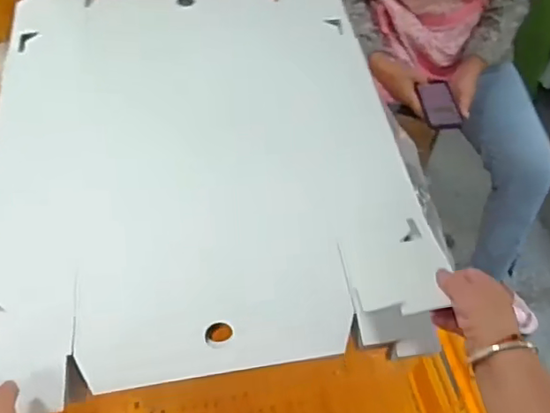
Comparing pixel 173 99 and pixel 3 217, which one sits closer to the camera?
pixel 3 217

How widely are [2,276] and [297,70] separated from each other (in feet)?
1.68

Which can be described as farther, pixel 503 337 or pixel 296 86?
pixel 296 86

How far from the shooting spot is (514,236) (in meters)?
1.38

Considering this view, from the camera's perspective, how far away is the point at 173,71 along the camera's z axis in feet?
2.97

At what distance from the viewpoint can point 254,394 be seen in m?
0.97

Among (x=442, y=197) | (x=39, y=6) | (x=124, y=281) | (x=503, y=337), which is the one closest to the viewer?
(x=503, y=337)

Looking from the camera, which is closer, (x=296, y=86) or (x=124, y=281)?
(x=124, y=281)

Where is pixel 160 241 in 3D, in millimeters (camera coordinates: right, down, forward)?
(-135, 43, 674)

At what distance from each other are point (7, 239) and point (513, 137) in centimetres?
112.5

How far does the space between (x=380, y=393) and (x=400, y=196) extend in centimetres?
44.5

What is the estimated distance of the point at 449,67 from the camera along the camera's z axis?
4.166 feet

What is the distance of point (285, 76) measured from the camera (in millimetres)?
887

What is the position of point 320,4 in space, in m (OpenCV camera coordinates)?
(0.081, -0.344, 0.979)

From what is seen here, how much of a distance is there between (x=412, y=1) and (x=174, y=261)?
0.83 metres

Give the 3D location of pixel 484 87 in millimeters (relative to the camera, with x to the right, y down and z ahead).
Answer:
(510, -288, 1324)

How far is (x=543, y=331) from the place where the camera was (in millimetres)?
1469

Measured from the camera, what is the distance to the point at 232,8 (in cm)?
98.1

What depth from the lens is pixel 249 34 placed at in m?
0.95

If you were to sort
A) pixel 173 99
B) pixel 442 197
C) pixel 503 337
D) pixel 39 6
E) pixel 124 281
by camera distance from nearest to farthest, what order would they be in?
pixel 503 337
pixel 124 281
pixel 173 99
pixel 39 6
pixel 442 197

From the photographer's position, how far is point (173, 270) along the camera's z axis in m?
0.65

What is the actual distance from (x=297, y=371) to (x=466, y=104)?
0.68 m

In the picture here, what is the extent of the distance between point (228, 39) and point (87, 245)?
17.57 inches
